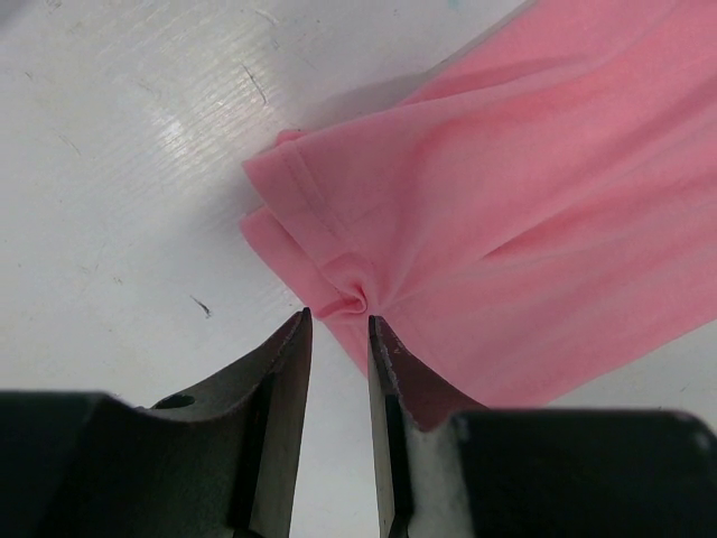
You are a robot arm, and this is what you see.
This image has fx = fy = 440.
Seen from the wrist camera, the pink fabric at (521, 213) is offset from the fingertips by 8 cm right.
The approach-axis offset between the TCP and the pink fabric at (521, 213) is 7 cm.
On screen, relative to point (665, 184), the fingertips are lower.
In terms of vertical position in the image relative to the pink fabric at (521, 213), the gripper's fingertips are further down.
